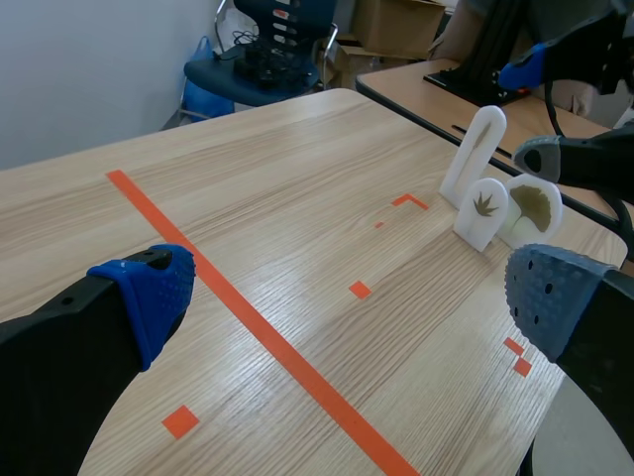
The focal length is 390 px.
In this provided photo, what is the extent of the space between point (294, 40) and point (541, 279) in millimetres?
1631

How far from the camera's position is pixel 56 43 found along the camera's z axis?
1189 millimetres

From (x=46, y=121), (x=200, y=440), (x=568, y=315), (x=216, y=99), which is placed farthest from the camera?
(x=216, y=99)

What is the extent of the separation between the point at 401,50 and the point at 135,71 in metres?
1.309

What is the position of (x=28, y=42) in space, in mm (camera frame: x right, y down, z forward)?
(-846, -590, 1117)

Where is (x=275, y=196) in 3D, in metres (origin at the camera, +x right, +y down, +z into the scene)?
(-0.059, -0.065, 0.517)

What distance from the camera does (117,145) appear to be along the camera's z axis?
536 millimetres

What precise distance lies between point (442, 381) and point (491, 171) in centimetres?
45.4

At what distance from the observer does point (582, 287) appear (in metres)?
0.082

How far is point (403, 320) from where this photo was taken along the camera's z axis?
40.6 cm

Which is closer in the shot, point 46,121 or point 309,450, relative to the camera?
point 309,450

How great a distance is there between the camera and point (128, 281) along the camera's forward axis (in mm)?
86

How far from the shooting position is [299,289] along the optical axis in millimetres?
410

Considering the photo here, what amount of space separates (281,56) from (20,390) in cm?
166.6

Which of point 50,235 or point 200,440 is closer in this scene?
point 200,440

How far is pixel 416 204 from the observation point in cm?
56.6

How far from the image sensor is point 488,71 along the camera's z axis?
93.8cm

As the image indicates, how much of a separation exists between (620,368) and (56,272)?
16.85 inches

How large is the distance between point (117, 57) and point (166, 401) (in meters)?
1.492

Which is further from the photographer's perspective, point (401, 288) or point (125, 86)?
point (125, 86)

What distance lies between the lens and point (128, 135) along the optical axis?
5.133 feet

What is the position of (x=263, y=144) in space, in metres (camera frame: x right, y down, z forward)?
(-0.089, -0.158, 0.605)

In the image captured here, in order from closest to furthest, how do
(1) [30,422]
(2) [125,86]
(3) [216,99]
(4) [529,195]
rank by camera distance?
(1) [30,422], (4) [529,195], (2) [125,86], (3) [216,99]
